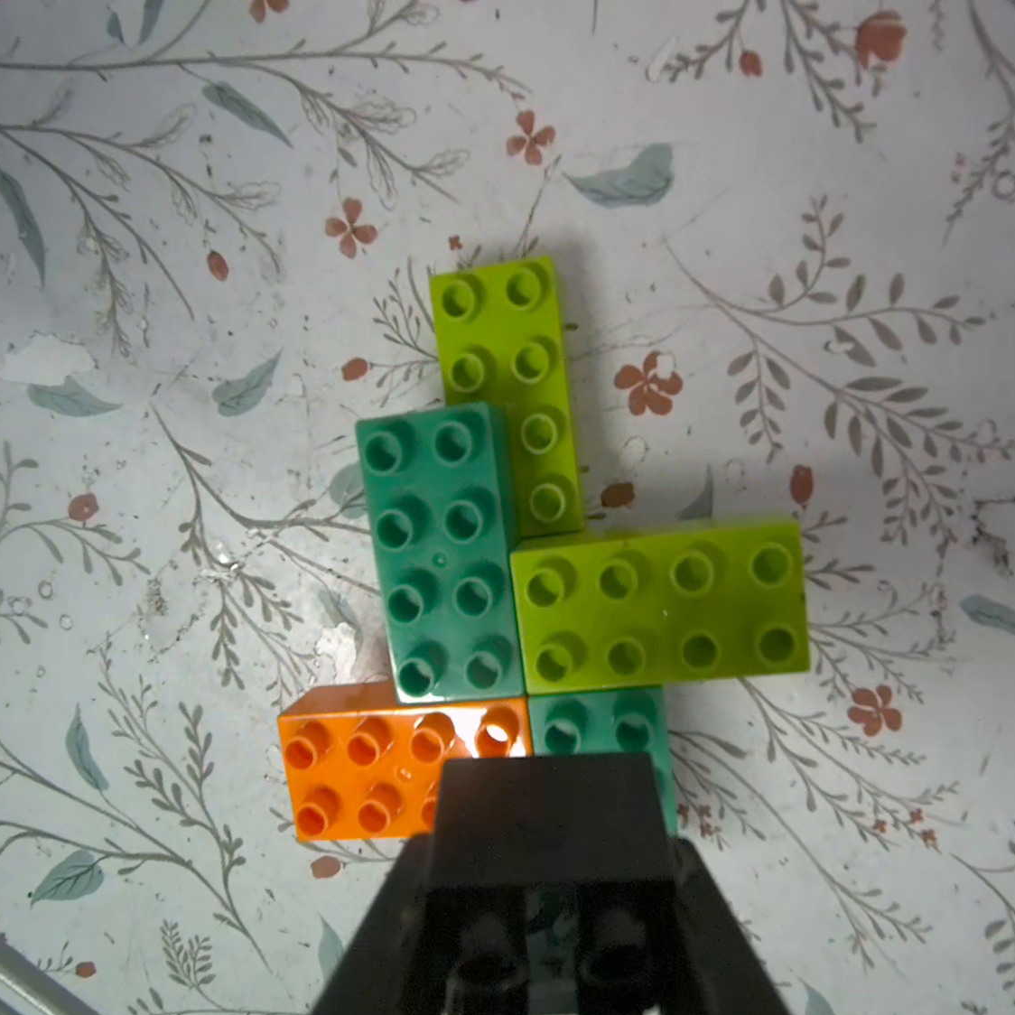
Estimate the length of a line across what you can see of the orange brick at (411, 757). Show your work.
Real size ~ 6.0 cm
Edges: (284, 767), (528, 748)
Size in pixels = sqrt((528 - 284)**2 + (767 - 748)**2) = 245 px
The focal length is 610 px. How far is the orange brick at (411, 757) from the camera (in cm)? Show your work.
Distance = focal length * real size / size in pixels = 610 * 6.0 / 245 = 14.9 cm
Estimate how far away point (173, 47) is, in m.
0.172
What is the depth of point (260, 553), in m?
0.188
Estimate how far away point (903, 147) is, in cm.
15.1
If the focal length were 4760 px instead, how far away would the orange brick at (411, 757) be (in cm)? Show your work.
Distance = focal length * real size / size in pixels = 4760 * 6.0 / 245 = 116.6 cm
